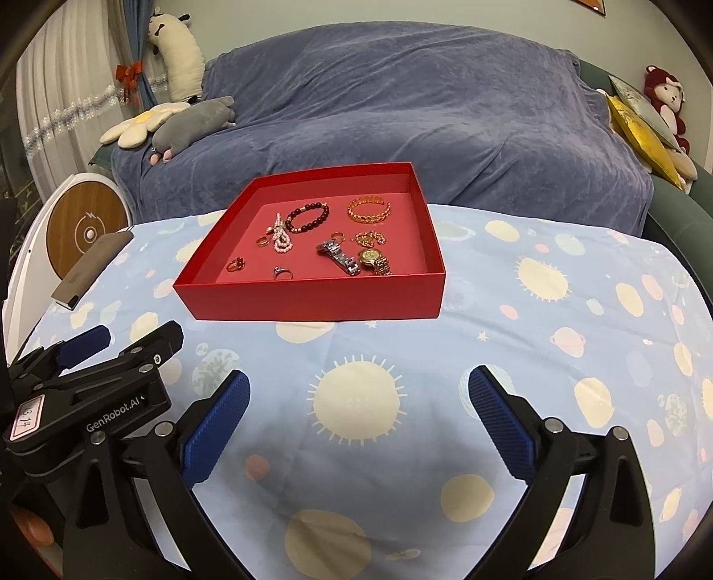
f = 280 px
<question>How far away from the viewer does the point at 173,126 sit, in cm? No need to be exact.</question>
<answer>The point at 173,126 sits about 82 centimetres away.</answer>
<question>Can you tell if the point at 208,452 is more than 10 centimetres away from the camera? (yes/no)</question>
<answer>No.</answer>
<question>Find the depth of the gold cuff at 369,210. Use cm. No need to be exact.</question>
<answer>36 centimetres, roughly.</answer>
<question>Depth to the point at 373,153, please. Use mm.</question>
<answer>Approximately 700 millimetres.</answer>
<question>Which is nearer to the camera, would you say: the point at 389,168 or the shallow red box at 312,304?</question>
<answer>The shallow red box at 312,304.</answer>
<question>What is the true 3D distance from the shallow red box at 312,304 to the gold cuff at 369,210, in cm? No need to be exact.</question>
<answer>I'd say 19 centimetres.</answer>
